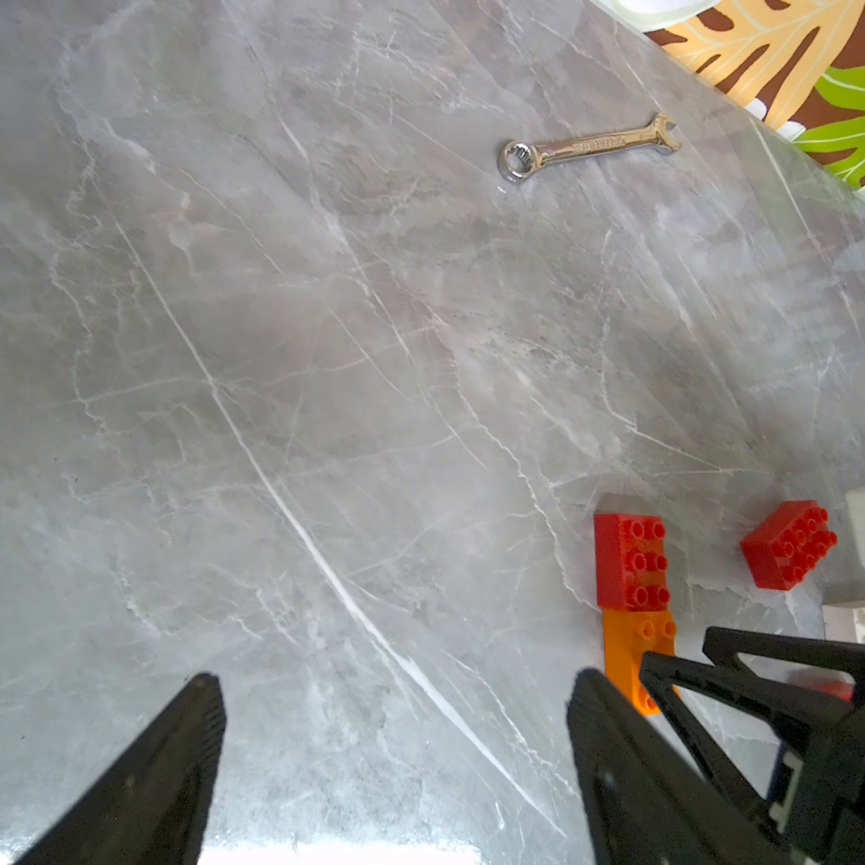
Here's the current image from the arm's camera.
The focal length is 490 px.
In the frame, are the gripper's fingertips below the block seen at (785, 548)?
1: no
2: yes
2
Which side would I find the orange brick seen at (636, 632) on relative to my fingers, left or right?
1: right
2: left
1
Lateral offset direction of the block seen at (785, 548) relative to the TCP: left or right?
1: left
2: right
2
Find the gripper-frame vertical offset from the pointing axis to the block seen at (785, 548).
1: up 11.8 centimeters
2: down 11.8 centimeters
2
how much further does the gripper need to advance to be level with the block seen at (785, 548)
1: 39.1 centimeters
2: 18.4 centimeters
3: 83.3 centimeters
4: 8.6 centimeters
2
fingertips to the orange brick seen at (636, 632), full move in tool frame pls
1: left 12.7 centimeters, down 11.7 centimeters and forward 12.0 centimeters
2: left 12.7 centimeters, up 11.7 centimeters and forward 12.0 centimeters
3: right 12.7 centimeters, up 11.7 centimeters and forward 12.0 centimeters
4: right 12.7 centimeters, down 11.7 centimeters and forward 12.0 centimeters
4
